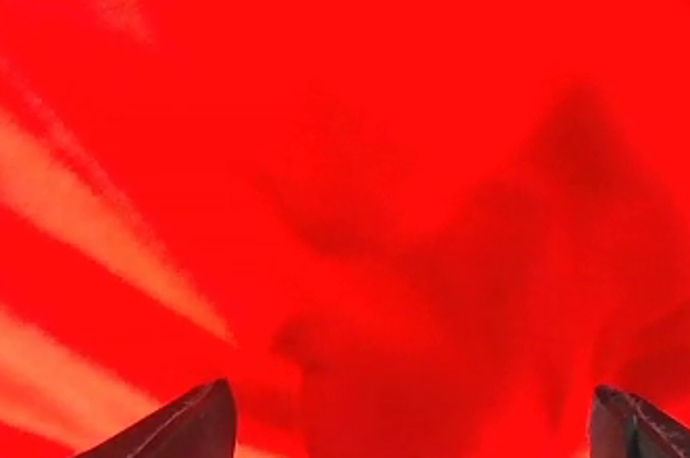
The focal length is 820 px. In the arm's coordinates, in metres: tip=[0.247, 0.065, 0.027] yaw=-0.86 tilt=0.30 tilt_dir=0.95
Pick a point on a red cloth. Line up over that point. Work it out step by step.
Red cloth: at (432, 123)
Spot straight below the gripper: (418, 368)
Error right in the picture ≈ 0.002 m
Error up in the picture ≈ 0.050 m
Picture right, in the arm's axes = (cos(yaw), sin(yaw)) = (cos(-0.86), sin(-0.86)) = (0.652, -0.758)
Picture up, in the arm's axes = (-sin(yaw), cos(yaw)) = (0.758, 0.652)
Move = error right × picture right + error up × picture up = 0.002 × (0.652, -0.758) + 0.050 × (0.758, 0.652) = (0.039, 0.031) m
New position = tip + move = (0.247, 0.065) + (0.039, 0.031) = (0.286, 0.096) m
Length of the move = √(0.039² + 0.031²) = 0.050 m
Lined up already (within 0.02 m)? 0.050 ≥ 0.02, so no
